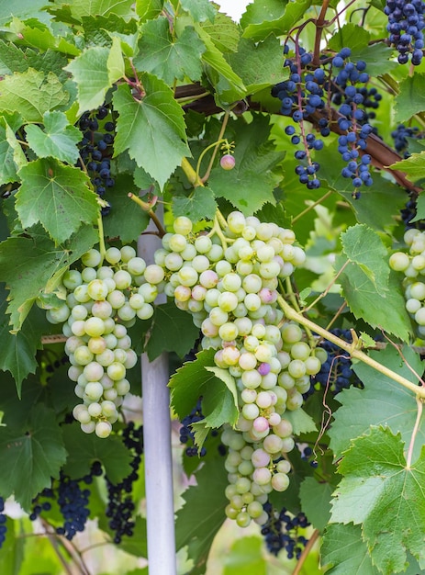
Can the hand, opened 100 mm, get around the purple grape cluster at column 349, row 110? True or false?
True.
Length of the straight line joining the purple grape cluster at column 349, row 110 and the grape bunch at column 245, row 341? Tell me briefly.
Roughly 259 mm.
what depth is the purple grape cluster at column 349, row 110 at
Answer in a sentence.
I'd say 957 mm.
